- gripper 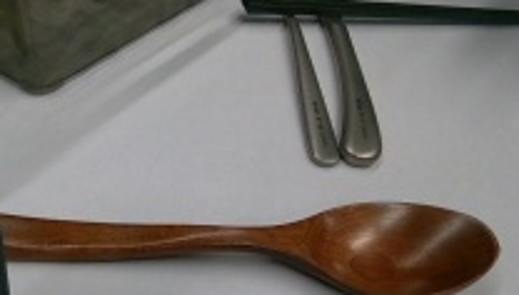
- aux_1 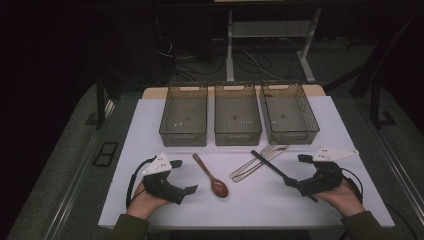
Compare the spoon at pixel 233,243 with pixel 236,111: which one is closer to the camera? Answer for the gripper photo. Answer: The spoon at pixel 233,243.
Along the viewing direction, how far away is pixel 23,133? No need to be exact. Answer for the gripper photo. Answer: Around 218 millimeters.
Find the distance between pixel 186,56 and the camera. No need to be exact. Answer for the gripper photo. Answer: Around 277 millimeters.
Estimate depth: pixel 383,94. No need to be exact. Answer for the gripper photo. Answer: Around 281 millimeters.
